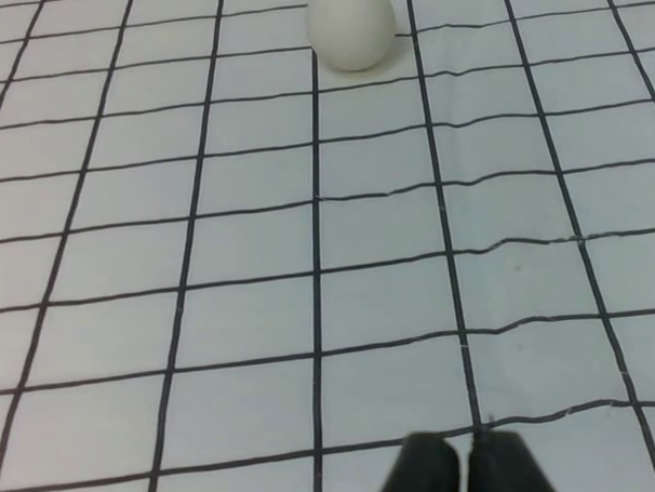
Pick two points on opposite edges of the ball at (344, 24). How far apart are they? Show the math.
Physical size ≈ 3.9 cm
Opposite edges: (306, 24), (395, 24)
Size in pixels = 395 - 306 = 89 px
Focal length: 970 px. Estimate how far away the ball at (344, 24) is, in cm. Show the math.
Distance from the camera = focal length × physical size / size in pixels = 970 × 3.9 / 89 = 42.5 cm
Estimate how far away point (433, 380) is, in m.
0.302
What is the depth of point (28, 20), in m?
0.490
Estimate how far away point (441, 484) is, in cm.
9.9
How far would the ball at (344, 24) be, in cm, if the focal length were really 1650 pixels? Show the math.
Distance from the camera = focal length × physical size / size in pixels = 1650 × 3.9 / 89 = 72.3 cm
